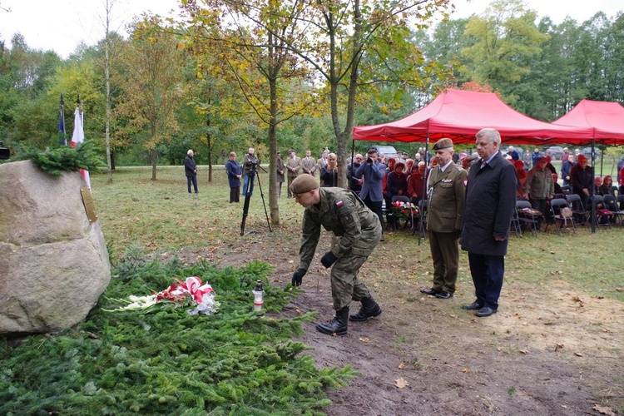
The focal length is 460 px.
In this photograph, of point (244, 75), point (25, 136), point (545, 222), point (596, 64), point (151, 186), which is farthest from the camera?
point (596, 64)

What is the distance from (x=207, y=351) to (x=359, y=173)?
6543 millimetres

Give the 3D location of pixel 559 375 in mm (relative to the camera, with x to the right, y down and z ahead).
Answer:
(2157, 1461, 3988)

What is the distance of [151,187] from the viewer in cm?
2009

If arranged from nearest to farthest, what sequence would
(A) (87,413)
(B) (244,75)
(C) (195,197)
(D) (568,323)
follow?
(A) (87,413) < (D) (568,323) < (B) (244,75) < (C) (195,197)

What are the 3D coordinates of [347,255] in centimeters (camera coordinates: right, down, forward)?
(35, 47, 450)

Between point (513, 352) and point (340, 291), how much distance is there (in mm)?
1783

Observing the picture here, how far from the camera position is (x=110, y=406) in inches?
105

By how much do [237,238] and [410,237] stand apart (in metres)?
3.80

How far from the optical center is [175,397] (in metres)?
2.82

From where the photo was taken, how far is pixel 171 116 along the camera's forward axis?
22406 mm

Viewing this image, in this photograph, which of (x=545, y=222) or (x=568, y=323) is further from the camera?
(x=545, y=222)

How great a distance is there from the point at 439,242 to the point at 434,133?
188 inches

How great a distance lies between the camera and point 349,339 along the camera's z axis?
457cm

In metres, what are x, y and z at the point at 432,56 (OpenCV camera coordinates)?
(14.12, -17.83, 53.75)

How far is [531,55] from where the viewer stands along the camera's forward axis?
4294 centimetres

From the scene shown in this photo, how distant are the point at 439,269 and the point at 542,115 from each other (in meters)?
47.0

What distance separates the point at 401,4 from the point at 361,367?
17.6 ft

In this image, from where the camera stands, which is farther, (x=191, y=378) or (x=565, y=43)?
(x=565, y=43)

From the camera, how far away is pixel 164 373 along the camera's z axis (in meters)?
2.98

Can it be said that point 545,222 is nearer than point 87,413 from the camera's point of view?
No

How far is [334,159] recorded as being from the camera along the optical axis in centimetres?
1276

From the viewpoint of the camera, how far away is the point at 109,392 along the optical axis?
9.08 ft
